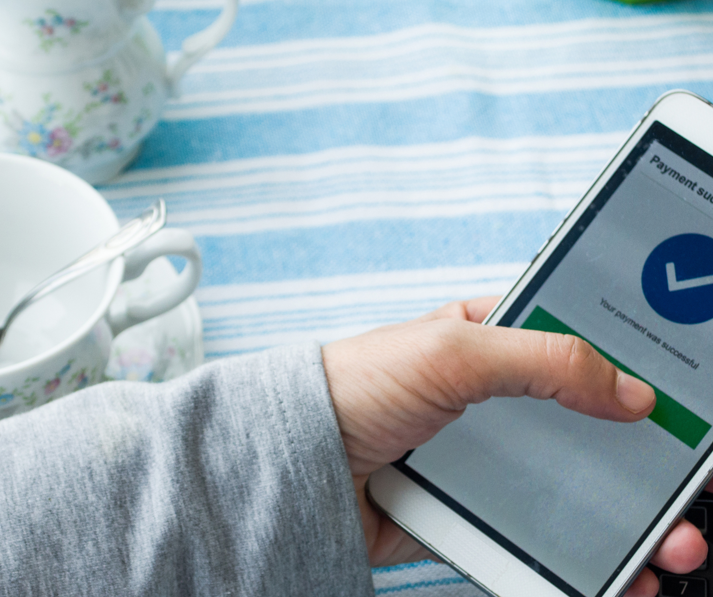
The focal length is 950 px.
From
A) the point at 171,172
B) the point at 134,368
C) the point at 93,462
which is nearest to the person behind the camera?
the point at 93,462

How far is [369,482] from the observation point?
345mm

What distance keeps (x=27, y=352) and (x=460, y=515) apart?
0.66 feet

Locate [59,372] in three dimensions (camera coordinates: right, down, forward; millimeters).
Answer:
(-108, 27, 342)

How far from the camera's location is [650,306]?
1.13 feet

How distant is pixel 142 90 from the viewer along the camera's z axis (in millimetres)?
451

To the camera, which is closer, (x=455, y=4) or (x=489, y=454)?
(x=489, y=454)

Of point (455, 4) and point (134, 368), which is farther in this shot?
point (455, 4)

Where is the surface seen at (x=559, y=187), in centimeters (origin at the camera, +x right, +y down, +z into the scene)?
(10, -5, 47)

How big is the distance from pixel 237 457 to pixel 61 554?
0.06m

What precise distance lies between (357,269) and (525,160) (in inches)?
4.2

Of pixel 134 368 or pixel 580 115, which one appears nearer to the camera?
pixel 134 368

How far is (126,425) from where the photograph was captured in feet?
1.01

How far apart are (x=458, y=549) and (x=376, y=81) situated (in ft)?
0.90

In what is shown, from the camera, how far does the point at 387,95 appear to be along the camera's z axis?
51cm

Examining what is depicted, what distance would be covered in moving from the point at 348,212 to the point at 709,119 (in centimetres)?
17

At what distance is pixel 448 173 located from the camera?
1.57 feet

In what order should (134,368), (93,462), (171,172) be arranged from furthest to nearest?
(171,172) > (134,368) > (93,462)

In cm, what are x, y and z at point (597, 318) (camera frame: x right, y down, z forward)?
(9, 1, 35)

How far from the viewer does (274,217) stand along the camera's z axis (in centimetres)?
47

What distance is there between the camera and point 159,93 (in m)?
0.46

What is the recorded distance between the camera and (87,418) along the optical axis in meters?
0.31
